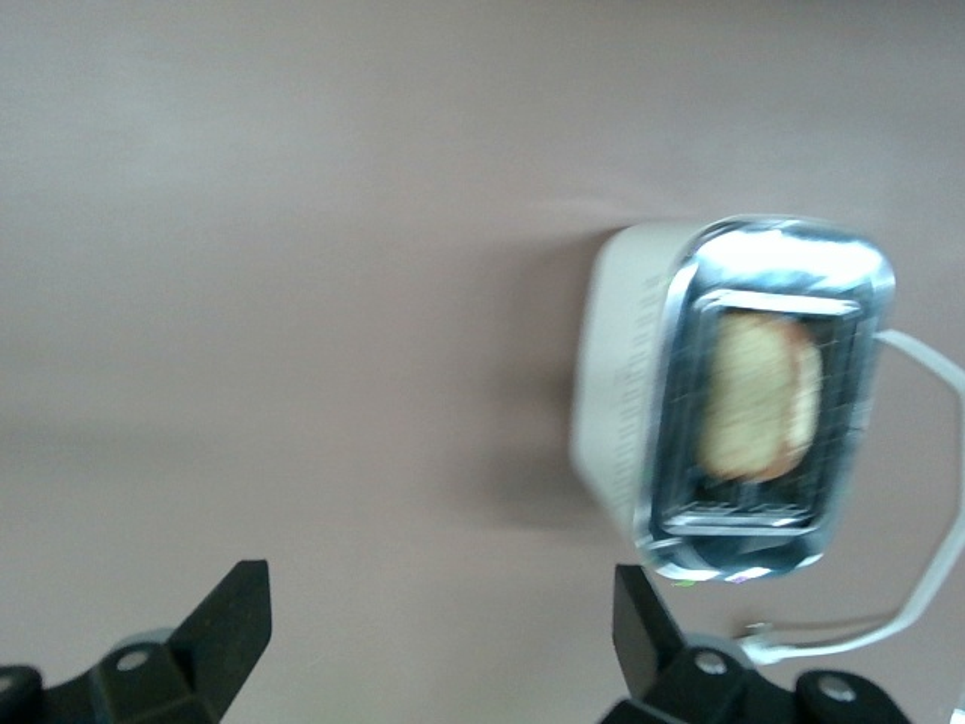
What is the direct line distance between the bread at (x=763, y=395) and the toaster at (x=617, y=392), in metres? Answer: about 0.103m
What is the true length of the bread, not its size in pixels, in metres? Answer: about 0.113m
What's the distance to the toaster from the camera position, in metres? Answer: about 0.444m
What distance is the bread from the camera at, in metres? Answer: about 0.381m
